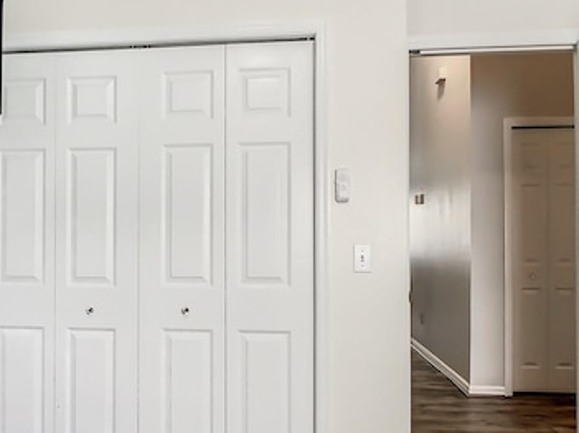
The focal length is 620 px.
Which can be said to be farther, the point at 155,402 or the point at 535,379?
the point at 535,379

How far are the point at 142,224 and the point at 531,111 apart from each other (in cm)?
371

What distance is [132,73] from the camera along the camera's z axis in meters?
2.60

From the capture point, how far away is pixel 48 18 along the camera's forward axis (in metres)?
2.60

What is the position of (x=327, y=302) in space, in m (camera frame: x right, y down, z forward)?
(0.15, 0.35, 2.52)

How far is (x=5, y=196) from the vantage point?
2.60 meters

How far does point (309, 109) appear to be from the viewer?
258 cm

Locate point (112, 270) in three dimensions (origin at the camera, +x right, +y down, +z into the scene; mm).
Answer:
(-760, 234, 2570)

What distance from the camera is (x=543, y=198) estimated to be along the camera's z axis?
5224 mm

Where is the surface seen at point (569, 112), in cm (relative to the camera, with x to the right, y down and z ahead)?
(217, -81, 520)

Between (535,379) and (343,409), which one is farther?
(535,379)

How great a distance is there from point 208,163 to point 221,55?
457 mm

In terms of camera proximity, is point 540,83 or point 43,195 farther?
point 540,83

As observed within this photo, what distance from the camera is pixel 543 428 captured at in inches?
164

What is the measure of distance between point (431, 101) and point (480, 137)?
3.82ft

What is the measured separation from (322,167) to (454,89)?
335cm

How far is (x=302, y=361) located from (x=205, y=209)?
0.75 m

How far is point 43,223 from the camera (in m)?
2.59

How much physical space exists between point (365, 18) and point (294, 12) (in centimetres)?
29

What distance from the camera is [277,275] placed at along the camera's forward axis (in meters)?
2.56

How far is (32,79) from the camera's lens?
2.61 m
